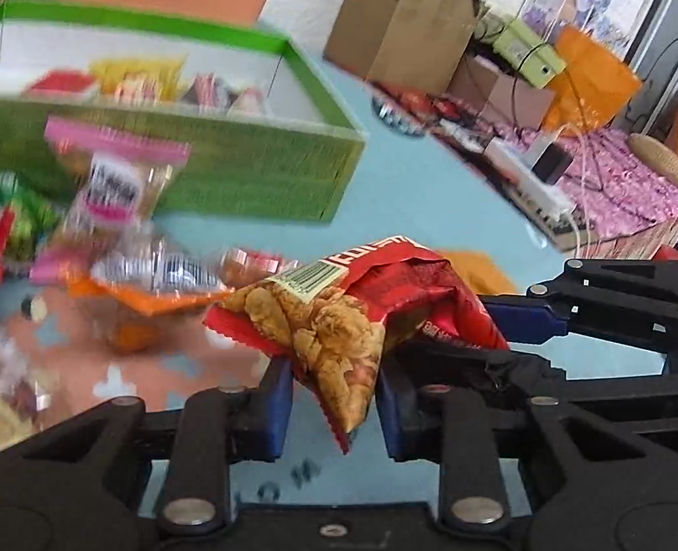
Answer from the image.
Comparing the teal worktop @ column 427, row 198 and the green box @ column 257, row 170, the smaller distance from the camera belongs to the green box.
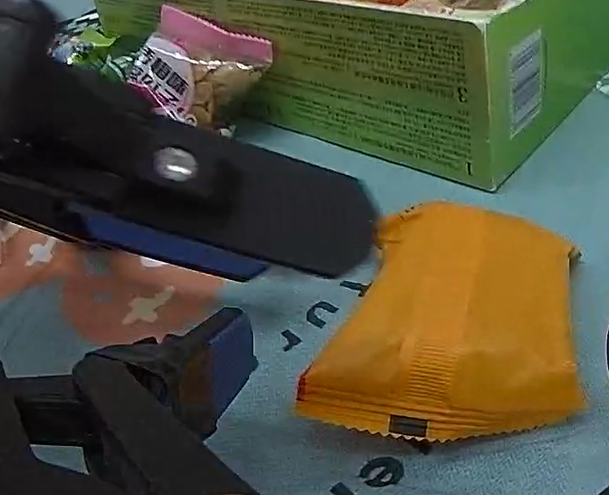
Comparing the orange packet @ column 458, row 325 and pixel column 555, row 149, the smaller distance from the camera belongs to the orange packet @ column 458, row 325.
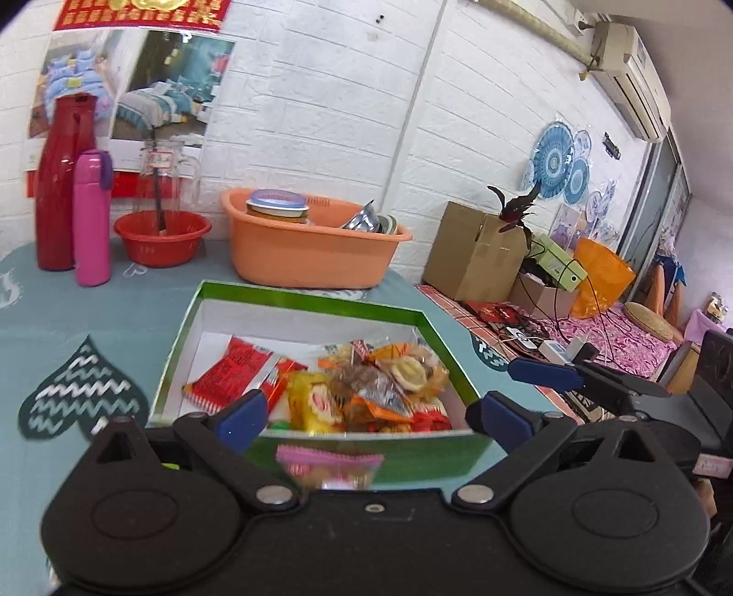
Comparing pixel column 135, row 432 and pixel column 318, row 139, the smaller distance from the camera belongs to pixel column 135, row 432.
